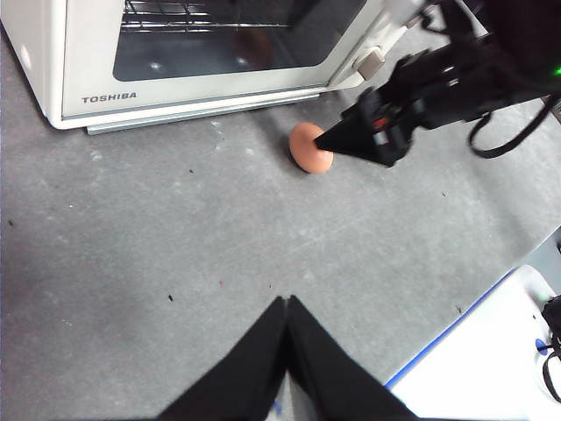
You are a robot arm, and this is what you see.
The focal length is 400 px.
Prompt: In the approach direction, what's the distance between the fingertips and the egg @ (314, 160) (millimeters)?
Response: 314 millimeters

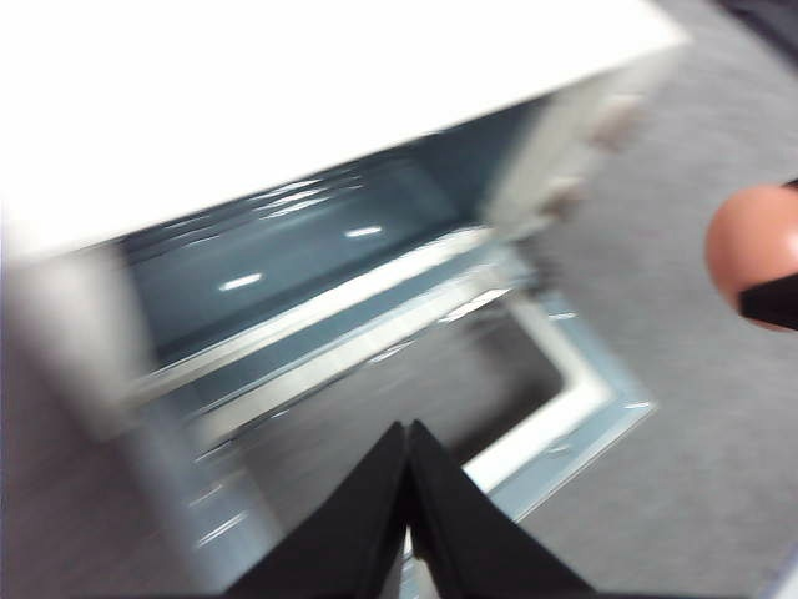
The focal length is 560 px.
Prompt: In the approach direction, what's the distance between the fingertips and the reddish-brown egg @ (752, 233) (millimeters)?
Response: 100 millimeters

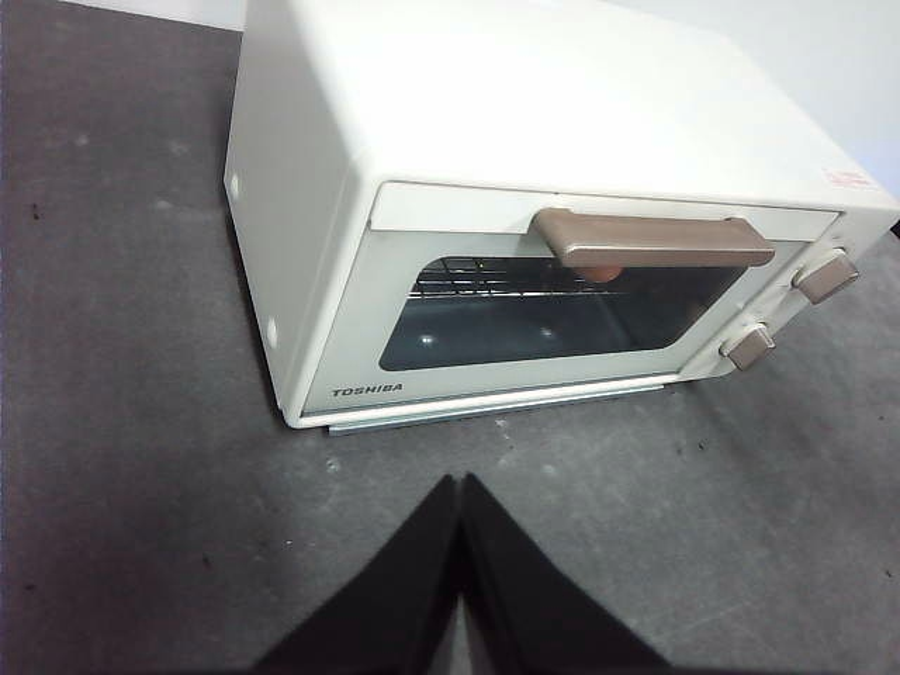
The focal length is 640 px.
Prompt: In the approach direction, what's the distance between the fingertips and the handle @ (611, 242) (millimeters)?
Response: 166 millimeters

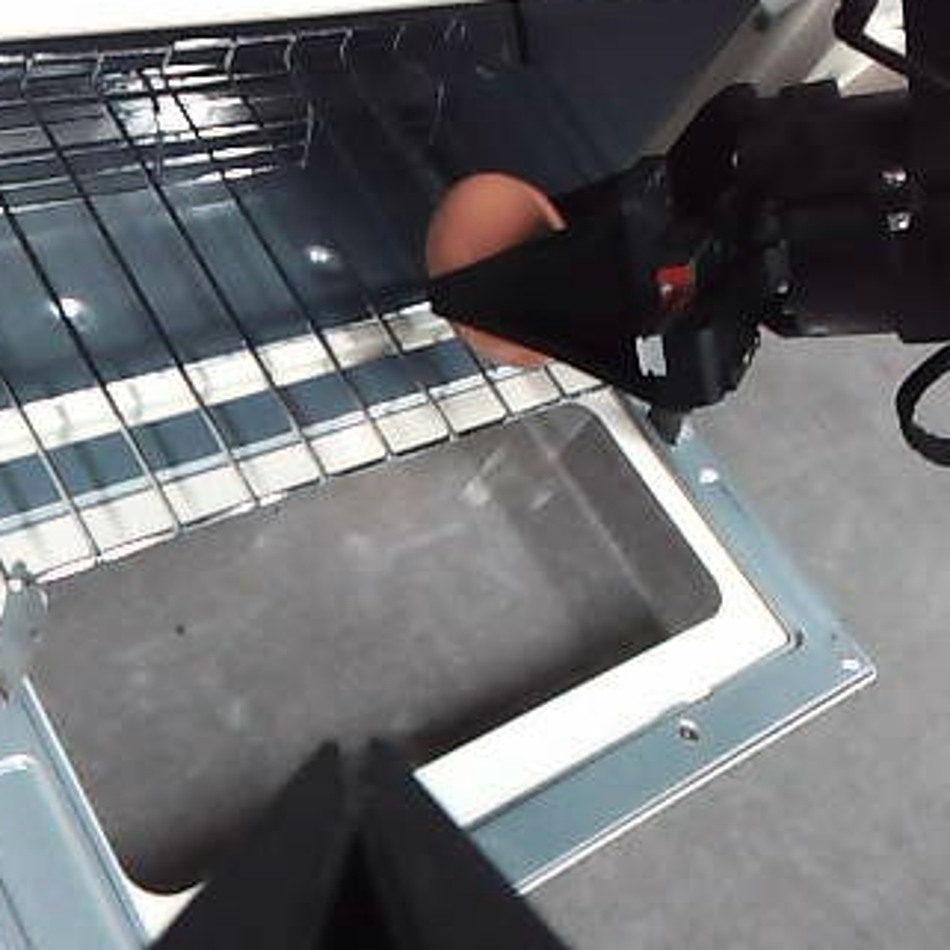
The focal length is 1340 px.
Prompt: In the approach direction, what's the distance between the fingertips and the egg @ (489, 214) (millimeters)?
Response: 298 millimeters

